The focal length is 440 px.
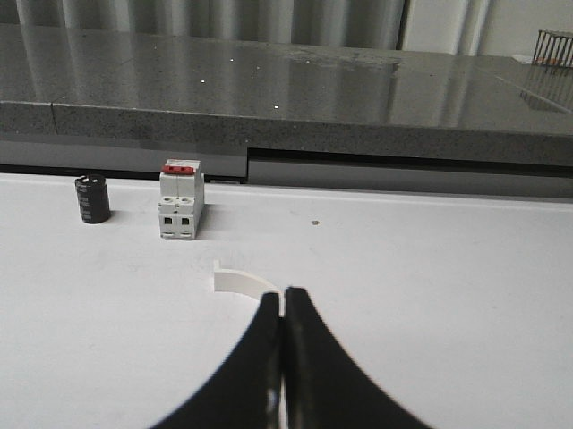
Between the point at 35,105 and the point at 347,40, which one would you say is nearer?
the point at 35,105

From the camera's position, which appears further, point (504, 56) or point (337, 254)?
point (504, 56)

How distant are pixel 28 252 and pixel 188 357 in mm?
213

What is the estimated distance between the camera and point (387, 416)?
6.2cm

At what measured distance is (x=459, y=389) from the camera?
32.2 centimetres

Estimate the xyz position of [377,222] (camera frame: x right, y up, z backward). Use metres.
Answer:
(0.112, -0.021, -0.528)

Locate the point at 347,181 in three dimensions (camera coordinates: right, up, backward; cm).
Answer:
(8.7, 3.0, -59.8)

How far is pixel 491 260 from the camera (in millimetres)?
474

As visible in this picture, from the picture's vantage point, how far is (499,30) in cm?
113.9

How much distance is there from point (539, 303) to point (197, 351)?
1.032 ft

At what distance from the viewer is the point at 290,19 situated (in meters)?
1.085

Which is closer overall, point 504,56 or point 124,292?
point 124,292

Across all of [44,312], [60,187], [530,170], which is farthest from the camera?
[530,170]

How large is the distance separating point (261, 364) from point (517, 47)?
1.324m

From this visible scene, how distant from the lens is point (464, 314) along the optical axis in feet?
1.295

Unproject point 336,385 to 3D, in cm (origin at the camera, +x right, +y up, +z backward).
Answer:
(0.8, -2.9, -7.1)

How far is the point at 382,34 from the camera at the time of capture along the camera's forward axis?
3.738 ft

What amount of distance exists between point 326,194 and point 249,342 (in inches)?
19.76

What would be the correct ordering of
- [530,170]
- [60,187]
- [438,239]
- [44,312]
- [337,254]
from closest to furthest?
[44,312], [337,254], [438,239], [60,187], [530,170]

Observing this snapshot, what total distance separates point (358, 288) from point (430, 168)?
0.836 feet

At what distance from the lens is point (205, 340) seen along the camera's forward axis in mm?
347

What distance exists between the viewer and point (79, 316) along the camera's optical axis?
0.360 m

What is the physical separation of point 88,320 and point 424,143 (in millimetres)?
426
